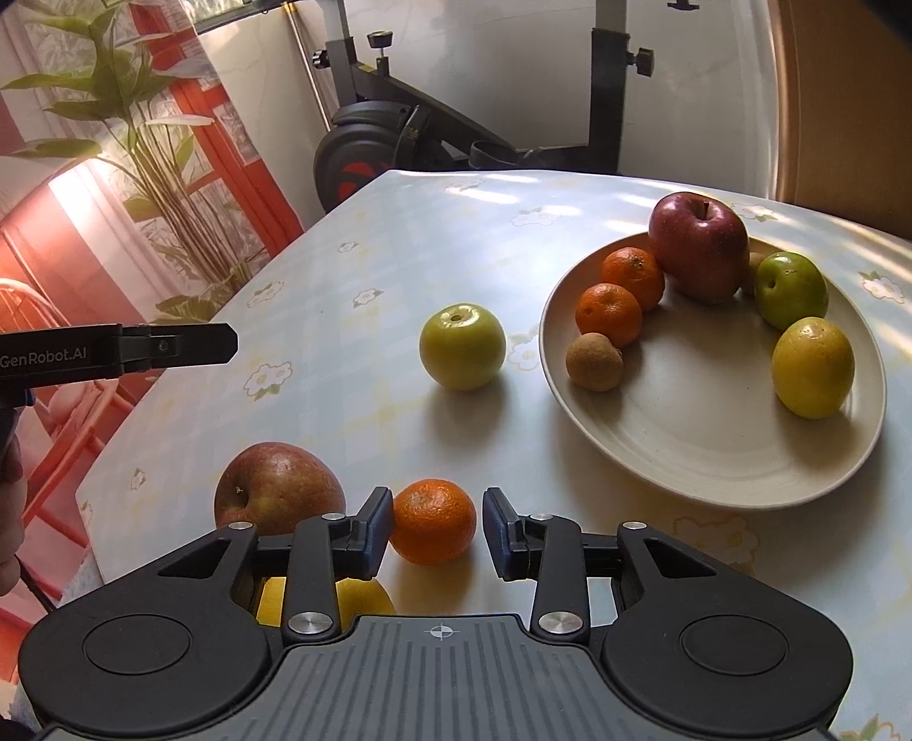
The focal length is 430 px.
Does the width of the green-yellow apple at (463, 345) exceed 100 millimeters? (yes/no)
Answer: No.
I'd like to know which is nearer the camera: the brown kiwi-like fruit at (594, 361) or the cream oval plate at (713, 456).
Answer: The cream oval plate is closer to the camera.
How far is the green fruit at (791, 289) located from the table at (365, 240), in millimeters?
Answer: About 383 millimeters apart.
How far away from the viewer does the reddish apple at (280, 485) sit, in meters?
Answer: I'd estimate 0.166 meters.
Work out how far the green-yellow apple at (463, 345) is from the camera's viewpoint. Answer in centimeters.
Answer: Depth: 21.4 centimeters.
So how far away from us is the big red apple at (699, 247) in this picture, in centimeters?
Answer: Roughly 18.5 centimeters.
